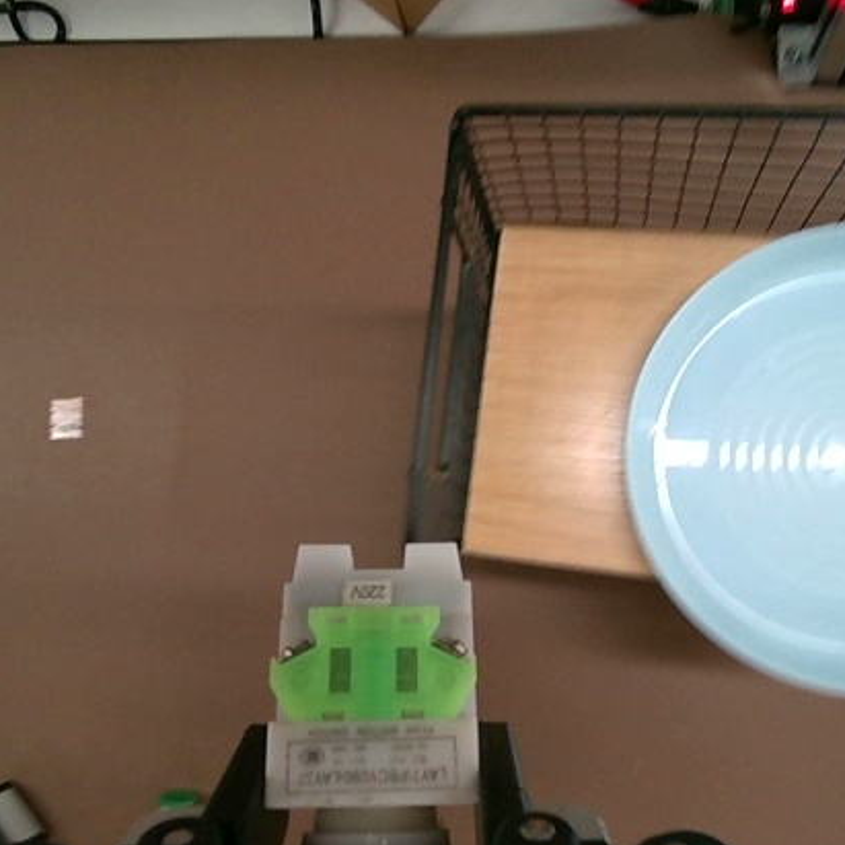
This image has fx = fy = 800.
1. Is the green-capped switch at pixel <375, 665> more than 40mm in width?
no
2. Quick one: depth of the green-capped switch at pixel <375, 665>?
About 142mm from the camera.
